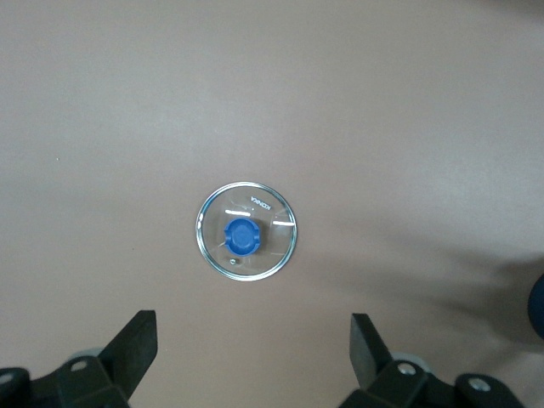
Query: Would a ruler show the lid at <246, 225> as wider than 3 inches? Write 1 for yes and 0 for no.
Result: 1
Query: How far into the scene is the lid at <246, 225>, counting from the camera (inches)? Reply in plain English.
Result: The lid at <246, 225> has a depth from the camera of 20.4 inches.
